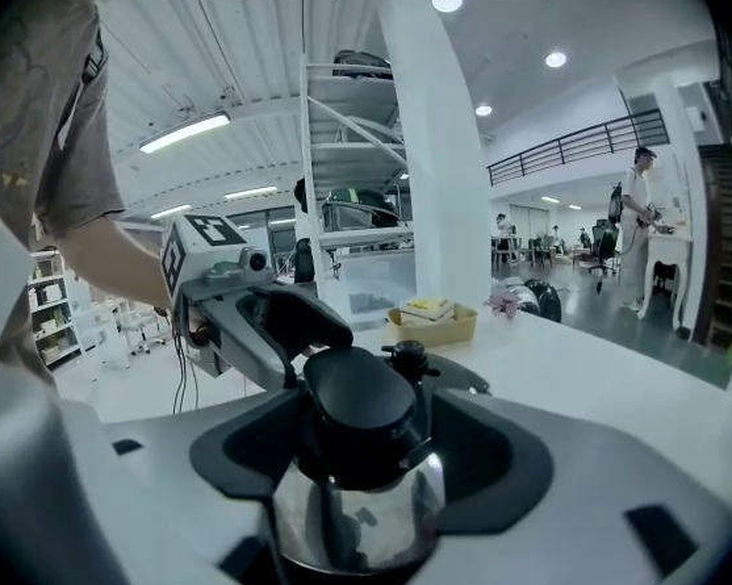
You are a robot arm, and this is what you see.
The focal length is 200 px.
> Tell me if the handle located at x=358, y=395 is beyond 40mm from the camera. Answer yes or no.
yes
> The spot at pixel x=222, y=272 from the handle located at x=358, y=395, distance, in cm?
about 15.5cm
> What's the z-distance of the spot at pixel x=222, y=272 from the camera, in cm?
about 15.3cm
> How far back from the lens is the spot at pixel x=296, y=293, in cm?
about 19.1cm
